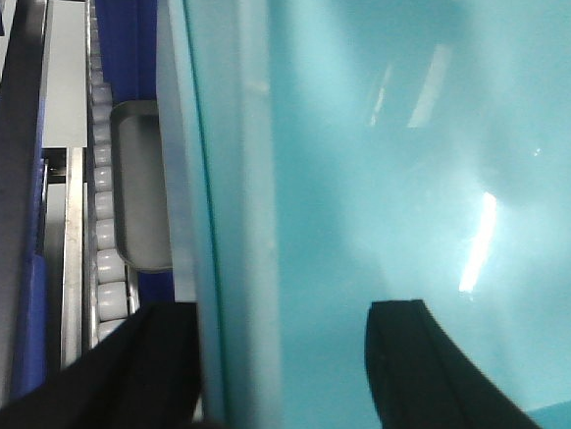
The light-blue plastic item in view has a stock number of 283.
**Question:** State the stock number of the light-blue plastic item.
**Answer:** 283

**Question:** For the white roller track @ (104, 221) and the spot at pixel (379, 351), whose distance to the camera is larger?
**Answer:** the white roller track @ (104, 221)

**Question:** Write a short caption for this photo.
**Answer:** Wrist-camera view of a smooth light-blue surface beside rollers

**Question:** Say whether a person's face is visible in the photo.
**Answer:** No

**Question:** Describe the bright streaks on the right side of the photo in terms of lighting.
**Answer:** Glare from reflected lights

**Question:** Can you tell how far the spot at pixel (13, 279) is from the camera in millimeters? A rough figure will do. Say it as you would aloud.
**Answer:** three hundred sixty-four millimetres

